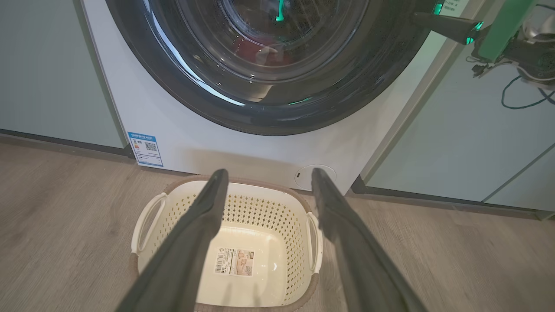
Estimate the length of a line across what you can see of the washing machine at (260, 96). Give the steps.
Physical span ~ 58.4 cm
Opposite edges: (111, 96), (397, 96)
Span in pixels = 397 - 111 = 286 px
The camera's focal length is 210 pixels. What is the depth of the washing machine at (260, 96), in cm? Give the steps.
Distance = focal length * physical span / span in pixels = 210 * 58.4 / 286 = 42.9 cm
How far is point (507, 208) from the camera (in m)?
0.697
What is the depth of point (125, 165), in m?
0.636
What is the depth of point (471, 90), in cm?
39.9
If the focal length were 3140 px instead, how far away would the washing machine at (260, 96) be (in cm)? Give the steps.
Distance = focal length * physical span / span in pixels = 3140 * 58.4 / 286 = 641.2 cm
